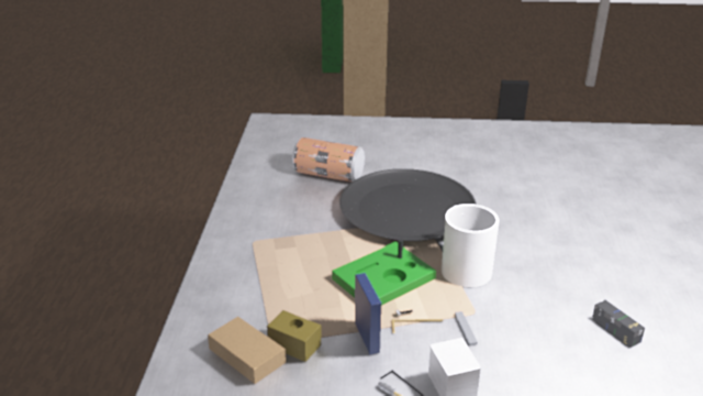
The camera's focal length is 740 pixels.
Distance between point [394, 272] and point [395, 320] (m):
0.103
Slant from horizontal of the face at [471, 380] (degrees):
90
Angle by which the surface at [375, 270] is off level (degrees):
4
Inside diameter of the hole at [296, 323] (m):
0.019
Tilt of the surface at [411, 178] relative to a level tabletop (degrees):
20
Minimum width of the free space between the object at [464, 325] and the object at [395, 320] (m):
0.020
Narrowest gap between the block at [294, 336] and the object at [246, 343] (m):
0.005
